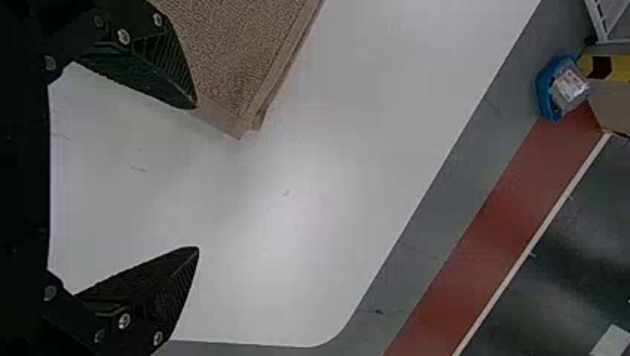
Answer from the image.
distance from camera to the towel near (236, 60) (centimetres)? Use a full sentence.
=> The towel near (236, 60) is at a depth of 21.6 cm.
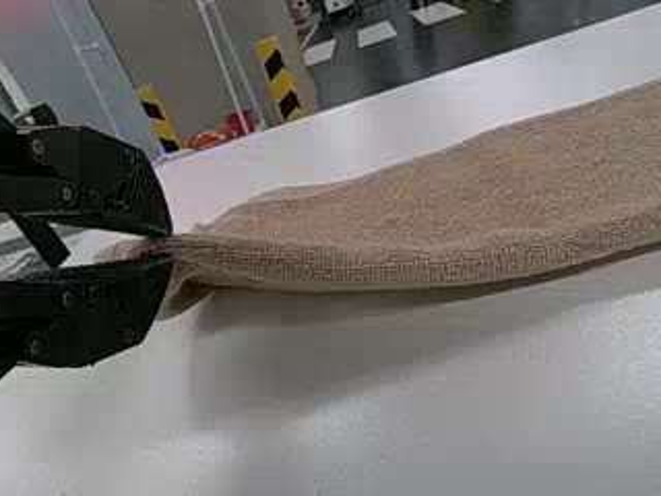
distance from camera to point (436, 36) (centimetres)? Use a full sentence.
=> Point (436, 36) is at a depth of 514.3 cm.
